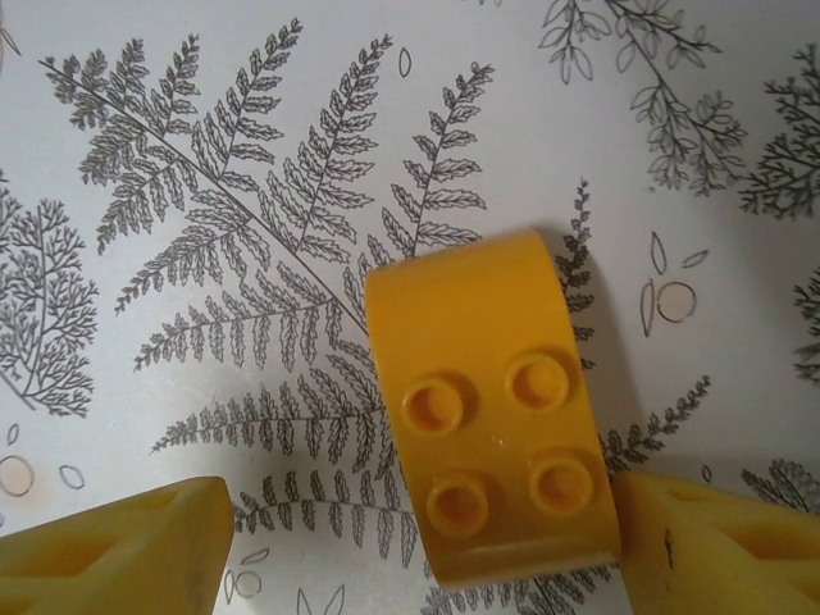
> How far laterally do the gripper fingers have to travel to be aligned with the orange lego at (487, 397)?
right by 0.4 inches
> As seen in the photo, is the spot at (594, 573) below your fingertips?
yes
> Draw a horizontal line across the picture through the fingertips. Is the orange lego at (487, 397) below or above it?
above
